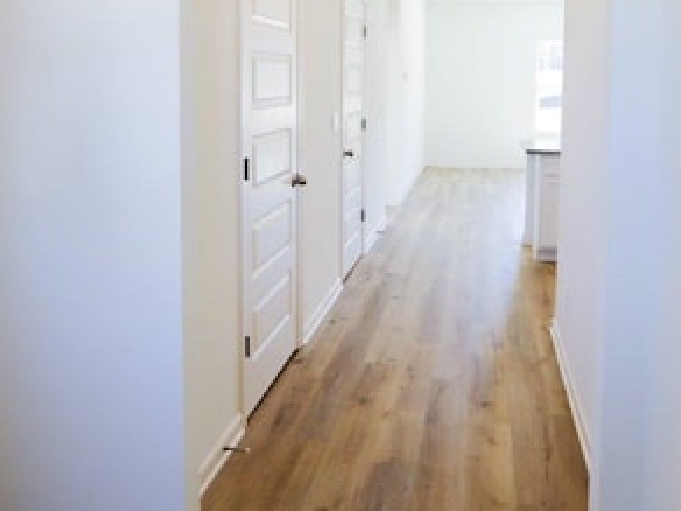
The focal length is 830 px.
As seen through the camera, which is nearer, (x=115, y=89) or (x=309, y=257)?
(x=115, y=89)

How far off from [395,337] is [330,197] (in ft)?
3.21

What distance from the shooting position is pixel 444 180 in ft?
37.3

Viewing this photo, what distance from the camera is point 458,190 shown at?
1051cm

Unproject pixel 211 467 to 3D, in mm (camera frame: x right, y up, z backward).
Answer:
(-449, -738, -3005)

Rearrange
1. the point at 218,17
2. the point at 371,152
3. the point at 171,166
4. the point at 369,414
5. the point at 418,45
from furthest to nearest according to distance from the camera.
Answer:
the point at 418,45, the point at 371,152, the point at 369,414, the point at 218,17, the point at 171,166

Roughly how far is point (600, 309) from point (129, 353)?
52.1 inches

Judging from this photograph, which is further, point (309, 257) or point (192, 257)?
point (309, 257)

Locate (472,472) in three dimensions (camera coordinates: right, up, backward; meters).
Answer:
(0.49, -0.79, -3.11)

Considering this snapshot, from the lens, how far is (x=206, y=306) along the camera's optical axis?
2.87 meters

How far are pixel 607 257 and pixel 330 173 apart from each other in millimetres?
3112

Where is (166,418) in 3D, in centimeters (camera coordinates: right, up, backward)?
(-50, -46, -246)

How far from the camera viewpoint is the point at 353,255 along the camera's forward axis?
6.22 metres

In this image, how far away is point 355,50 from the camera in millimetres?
5861

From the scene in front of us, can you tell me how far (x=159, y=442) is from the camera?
2.48 metres

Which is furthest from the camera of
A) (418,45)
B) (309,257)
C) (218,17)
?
(418,45)

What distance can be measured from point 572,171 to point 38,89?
2.30 meters

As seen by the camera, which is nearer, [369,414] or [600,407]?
[600,407]

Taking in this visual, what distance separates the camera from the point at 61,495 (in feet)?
8.46

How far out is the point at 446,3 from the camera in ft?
40.7

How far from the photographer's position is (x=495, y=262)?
655 centimetres

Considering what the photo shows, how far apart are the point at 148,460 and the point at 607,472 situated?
1291 millimetres

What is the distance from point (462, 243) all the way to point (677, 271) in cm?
542
